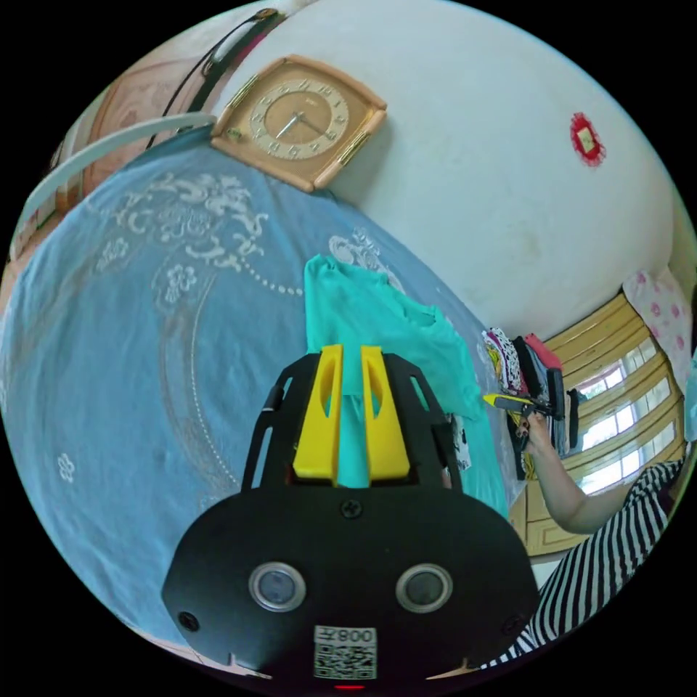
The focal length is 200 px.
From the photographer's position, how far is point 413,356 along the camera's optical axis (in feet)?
1.555

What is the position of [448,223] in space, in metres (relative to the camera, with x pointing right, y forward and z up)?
(0.436, 0.752, 0.589)

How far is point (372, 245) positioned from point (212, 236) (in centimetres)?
49.3

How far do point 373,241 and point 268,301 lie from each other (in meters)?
0.506

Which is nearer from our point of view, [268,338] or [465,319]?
[268,338]

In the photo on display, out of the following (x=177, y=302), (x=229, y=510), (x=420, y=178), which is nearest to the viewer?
(x=229, y=510)

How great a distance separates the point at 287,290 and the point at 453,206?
0.839m

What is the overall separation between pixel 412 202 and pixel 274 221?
62.1 cm

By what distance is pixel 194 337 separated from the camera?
20.0cm

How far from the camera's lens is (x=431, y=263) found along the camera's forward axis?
0.939 m

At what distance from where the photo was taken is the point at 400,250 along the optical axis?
2.528 ft

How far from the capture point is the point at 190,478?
13.8 centimetres

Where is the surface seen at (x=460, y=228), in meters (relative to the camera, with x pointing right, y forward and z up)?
(0.505, 0.761, 0.583)

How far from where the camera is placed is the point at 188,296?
0.210 m

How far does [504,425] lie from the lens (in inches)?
31.54

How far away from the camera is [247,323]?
10.00 inches

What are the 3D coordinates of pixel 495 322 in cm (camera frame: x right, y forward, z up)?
(110.9, 133.5, 24.1)

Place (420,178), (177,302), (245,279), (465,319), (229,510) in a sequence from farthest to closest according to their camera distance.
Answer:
(465,319), (420,178), (245,279), (177,302), (229,510)

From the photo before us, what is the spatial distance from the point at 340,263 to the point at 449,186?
65.8cm

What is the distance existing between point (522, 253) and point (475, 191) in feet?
1.635

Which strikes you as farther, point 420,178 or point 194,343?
point 420,178

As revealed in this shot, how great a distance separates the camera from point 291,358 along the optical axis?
0.277 meters

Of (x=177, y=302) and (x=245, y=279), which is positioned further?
(x=245, y=279)
